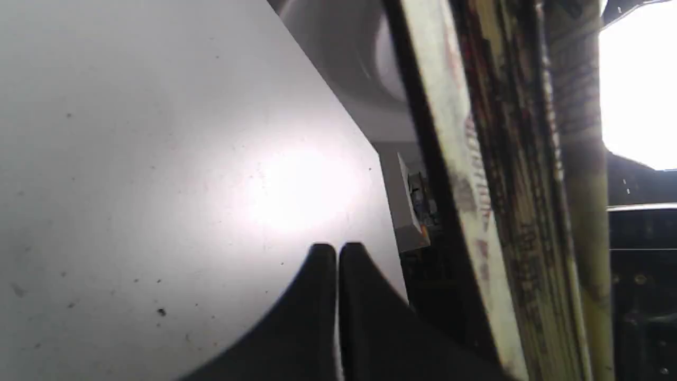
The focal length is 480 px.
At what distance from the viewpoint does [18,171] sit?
15.0cm

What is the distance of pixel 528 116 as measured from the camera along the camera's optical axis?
0.179 meters

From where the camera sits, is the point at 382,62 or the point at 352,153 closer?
the point at 352,153

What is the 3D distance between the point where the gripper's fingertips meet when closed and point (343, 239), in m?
0.361

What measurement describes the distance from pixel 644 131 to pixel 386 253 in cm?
227.6

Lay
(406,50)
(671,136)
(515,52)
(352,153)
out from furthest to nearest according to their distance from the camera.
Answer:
(671,136) → (352,153) → (515,52) → (406,50)

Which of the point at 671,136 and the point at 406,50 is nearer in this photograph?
the point at 406,50

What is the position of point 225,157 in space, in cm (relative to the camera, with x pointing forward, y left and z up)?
(28.7, 6.5, 0.3)

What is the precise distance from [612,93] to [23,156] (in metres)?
2.781

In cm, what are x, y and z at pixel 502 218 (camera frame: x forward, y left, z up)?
(18.4, -6.5, -2.2)

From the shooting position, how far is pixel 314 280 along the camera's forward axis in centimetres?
9.5

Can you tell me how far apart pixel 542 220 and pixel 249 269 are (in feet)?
0.537

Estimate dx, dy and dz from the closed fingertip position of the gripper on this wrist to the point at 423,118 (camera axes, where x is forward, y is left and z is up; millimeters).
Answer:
(26, -26, 43)

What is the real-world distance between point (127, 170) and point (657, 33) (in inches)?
112.94

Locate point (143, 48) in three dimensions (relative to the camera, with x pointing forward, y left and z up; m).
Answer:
(0.234, 0.092, 0.056)

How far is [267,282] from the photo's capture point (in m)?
0.295

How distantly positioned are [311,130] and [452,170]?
0.331 meters

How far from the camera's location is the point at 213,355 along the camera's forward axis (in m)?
0.221

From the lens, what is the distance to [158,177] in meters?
0.219

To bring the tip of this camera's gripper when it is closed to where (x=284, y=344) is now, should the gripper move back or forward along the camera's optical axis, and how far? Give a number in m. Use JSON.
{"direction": "back", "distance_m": 0.051}

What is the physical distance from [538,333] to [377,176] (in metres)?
0.560

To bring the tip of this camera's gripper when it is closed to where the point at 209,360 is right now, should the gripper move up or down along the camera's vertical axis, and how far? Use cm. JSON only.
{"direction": "down", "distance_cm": 6.0}

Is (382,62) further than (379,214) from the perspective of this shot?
Yes

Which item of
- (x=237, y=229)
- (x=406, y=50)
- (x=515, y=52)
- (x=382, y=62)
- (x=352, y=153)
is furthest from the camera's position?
(x=382, y=62)

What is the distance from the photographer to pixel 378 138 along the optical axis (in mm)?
2440

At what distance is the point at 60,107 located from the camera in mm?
174

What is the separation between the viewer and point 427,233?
96.19 inches
